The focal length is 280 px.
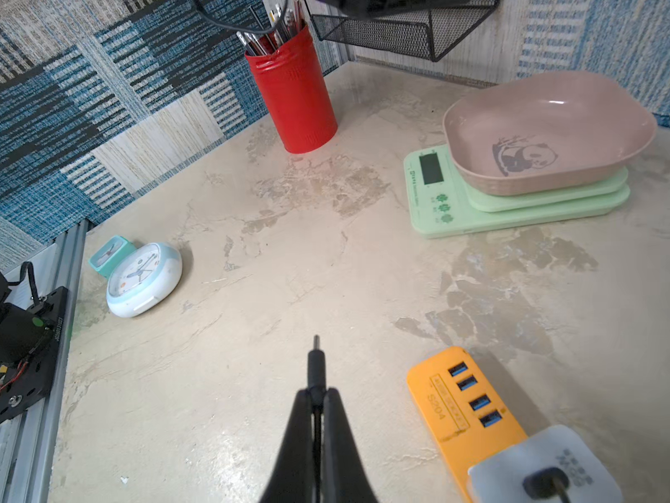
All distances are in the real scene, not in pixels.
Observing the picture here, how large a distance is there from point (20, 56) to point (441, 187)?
0.719 metres

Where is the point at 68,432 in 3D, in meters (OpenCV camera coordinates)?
(-0.299, 0.189, 0.302)

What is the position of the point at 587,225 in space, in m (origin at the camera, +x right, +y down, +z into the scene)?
(0.233, -0.023, 0.274)

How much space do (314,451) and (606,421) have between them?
0.220 metres

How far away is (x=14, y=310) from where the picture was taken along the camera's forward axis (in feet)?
1.200

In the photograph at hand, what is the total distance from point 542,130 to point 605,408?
24.3cm

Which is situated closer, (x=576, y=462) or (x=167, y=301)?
(x=576, y=462)

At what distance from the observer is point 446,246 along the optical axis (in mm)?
304

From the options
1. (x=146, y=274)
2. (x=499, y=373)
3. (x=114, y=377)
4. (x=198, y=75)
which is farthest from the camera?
(x=198, y=75)

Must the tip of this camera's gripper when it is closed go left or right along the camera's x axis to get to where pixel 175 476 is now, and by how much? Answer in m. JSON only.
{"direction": "left", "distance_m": 0.137}

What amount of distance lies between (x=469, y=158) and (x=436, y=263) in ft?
0.370

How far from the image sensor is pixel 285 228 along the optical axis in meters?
0.395

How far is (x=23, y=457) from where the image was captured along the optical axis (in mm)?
300

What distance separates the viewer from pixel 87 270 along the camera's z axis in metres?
0.490

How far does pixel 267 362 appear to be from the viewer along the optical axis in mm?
283

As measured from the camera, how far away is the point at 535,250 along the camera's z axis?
0.896 ft

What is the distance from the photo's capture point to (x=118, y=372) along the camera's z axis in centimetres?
33.1

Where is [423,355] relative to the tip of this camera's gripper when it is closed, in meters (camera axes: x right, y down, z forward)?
(0.080, 0.033, 0.151)

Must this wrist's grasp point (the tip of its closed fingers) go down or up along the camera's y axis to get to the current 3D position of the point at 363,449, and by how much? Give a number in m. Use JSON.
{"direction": "down", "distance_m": 0.092}

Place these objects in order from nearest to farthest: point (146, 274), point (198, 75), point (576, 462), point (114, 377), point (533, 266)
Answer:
point (576, 462), point (533, 266), point (114, 377), point (146, 274), point (198, 75)

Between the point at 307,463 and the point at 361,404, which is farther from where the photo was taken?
the point at 361,404

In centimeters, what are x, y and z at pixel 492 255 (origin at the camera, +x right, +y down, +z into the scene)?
(15.2, 0.4, 28.3)

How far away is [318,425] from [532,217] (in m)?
0.282

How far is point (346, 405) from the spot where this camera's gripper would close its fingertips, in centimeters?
16.2

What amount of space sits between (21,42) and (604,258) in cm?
85.5

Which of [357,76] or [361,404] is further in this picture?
[357,76]

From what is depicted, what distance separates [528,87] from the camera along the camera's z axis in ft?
1.039
